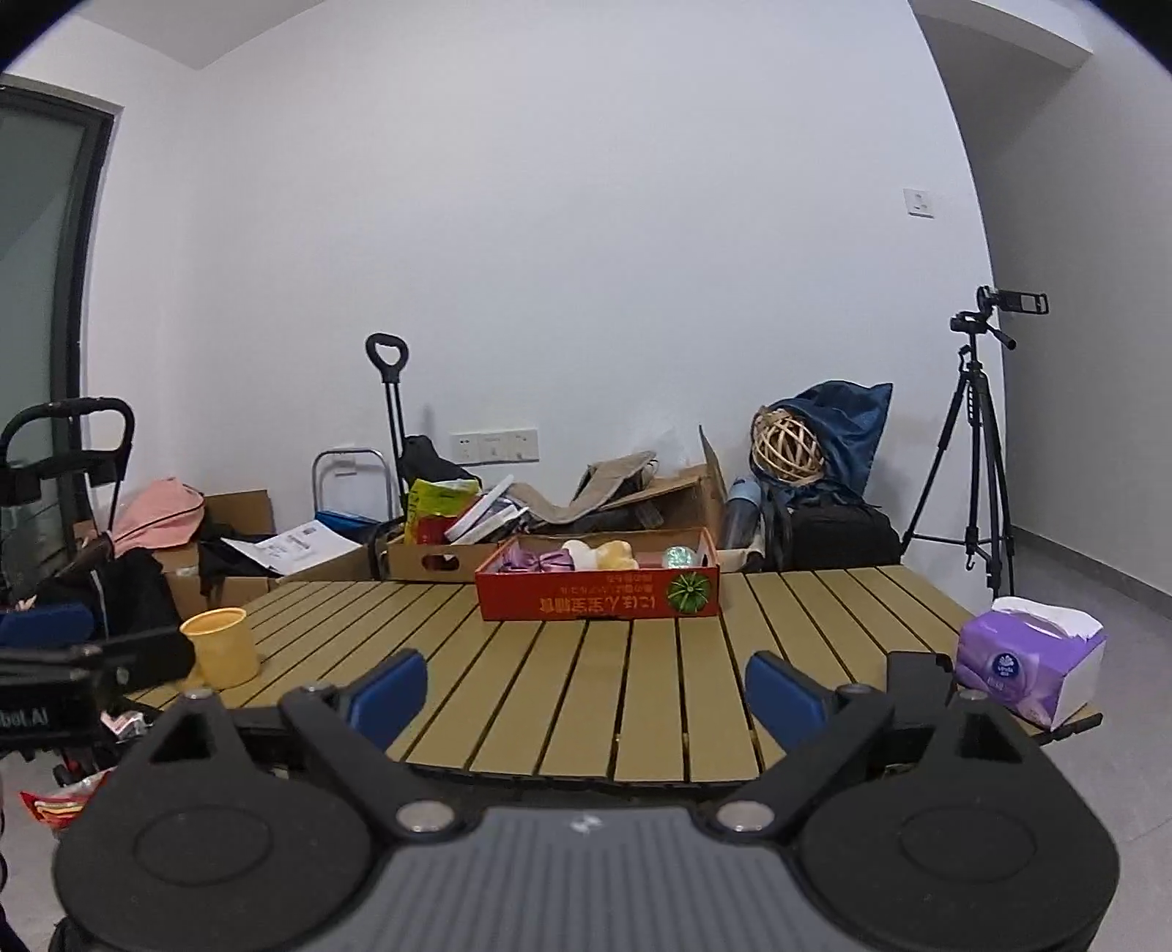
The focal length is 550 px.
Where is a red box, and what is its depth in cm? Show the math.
Pixel: (649, 593)
Opposite edges: (476, 582), (718, 571)
Size in pixels = √((718 - 476)² + (582 - 571)²) = 242 px
Actual size ≈ 32.5 cm
Distance from the camera = focal length × actual size / size in pixels = 550 × 32.5 / 242 = 73.9 cm
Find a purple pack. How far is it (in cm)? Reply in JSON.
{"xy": [1031, 663], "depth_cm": 35.1}
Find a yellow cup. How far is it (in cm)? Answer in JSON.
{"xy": [221, 636], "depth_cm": 53.2}
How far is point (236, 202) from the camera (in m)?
1.438
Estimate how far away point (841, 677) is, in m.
0.504
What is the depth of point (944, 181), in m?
1.125
